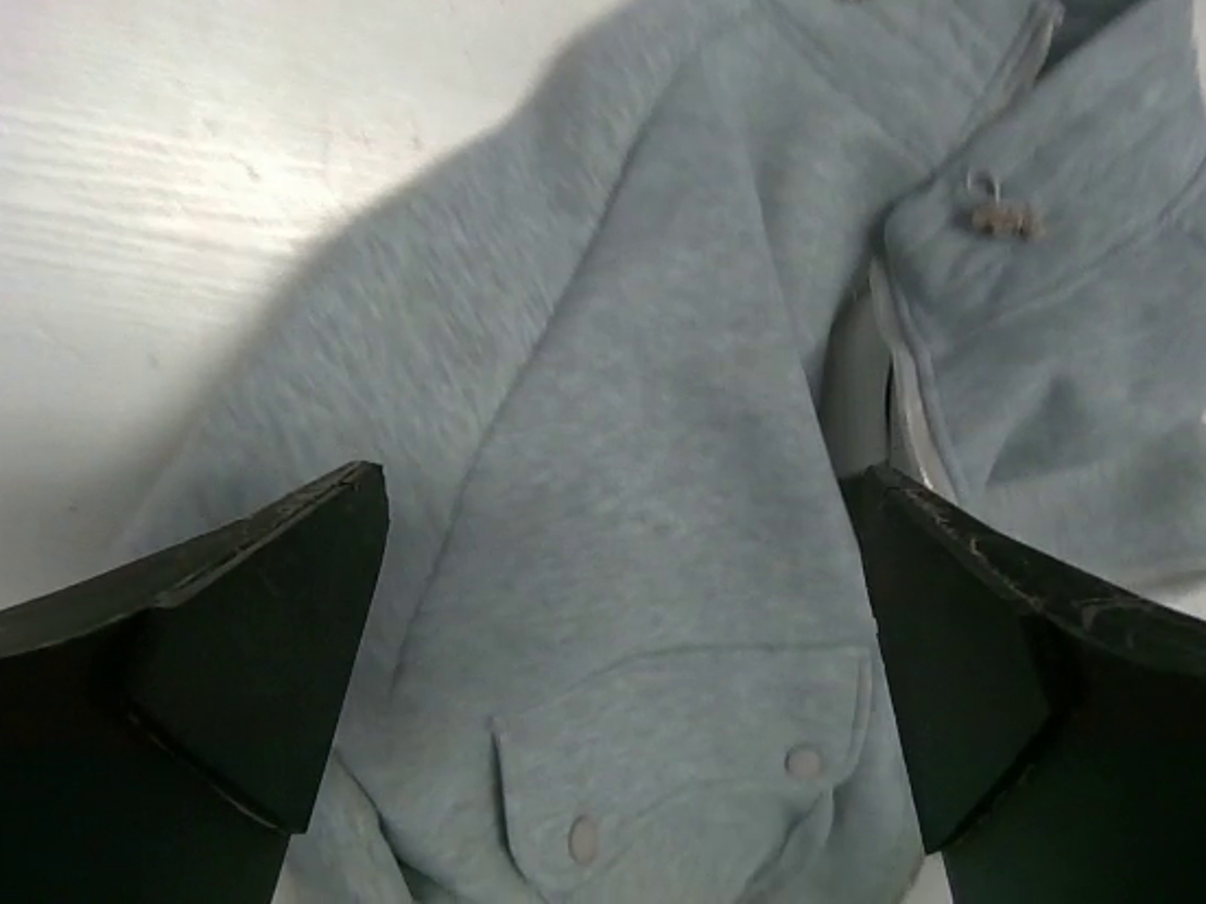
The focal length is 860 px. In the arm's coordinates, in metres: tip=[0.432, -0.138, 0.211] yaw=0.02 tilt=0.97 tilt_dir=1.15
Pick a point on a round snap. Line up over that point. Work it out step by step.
Round snap: at (586, 828)
Going straight down, the gripper lands at: (414, 428)
Gap right in the image ≈ 0.074 m
Gap up in the image ≈ -0.161 m
Image right, in the arm's axes = (cos(yaw), sin(yaw)) = (cos(0.02), sin(0.02)) = (1.000, 0.020)
Image up, in the arm's axes = (-sin(yaw), cos(yaw)) = (-0.020, 1.000)
Move = gap right · image right + gap up · image up = 0.074 · (1.000, 0.020) + (-0.161) · (-0.020, 1.000) = (0.077, -0.160) m
Target = tip + move = (0.432, -0.138) + (0.077, -0.160) = (0.509, -0.298) m
Distance to move = √(0.077² + (-0.160)²) = 0.178 m
Already lined up (within 0.02 m)? 0.178 ≥ 0.02, so no
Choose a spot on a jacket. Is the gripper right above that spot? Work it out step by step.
Jacket: at (619, 697)
Going straight down, the gripper lands at: (414, 428)
Gap right in the image ≈ 0.089 m
Gap up in the image ≈ -0.113 m
Image right, in the arm's axes = (cos(yaw), sin(yaw)) = (cos(0.02), sin(0.02)) = (1.000, 0.020)
Image up, in the arm's axes = (-sin(yaw), cos(yaw)) = (-0.020, 1.000)
Move = gap right · image right + gap up · image up = 0.089 · (1.000, 0.020) + (-0.113) · (-0.020, 1.000) = (0.091, -0.111) m
Target = tip + move = (0.432, -0.138) + (0.091, -0.111) = (0.523, -0.249) m
Distance to move = √(0.091² + (-0.111)²) = 0.144 m
Lined up (within 0.02 m)? 0.144 ≥ 0.02, so no
